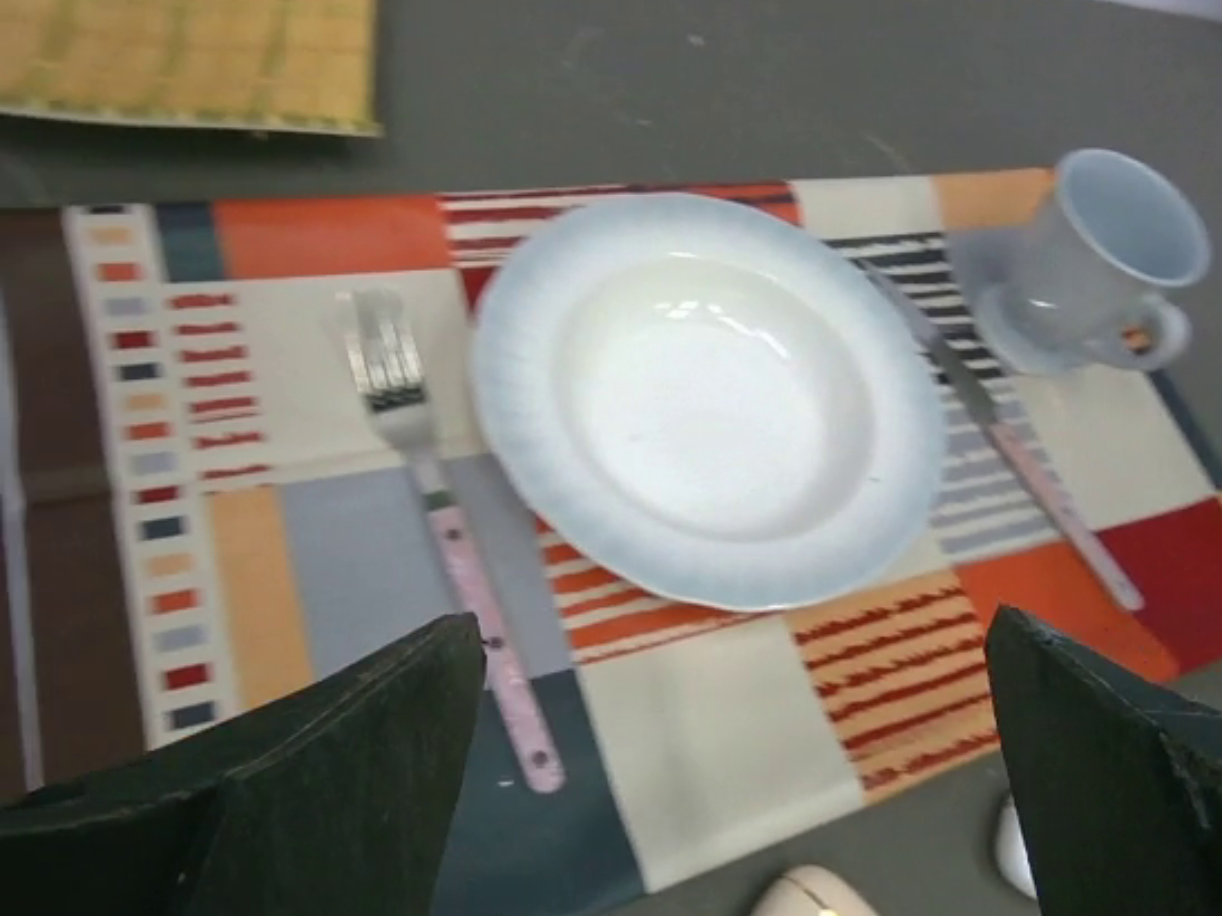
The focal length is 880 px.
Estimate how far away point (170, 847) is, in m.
0.07
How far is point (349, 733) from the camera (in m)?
0.10
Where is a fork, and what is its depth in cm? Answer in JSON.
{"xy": [374, 329], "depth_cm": 36.6}
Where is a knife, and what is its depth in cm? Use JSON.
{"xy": [979, 403], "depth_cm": 46.4}
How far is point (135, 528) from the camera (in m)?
0.31
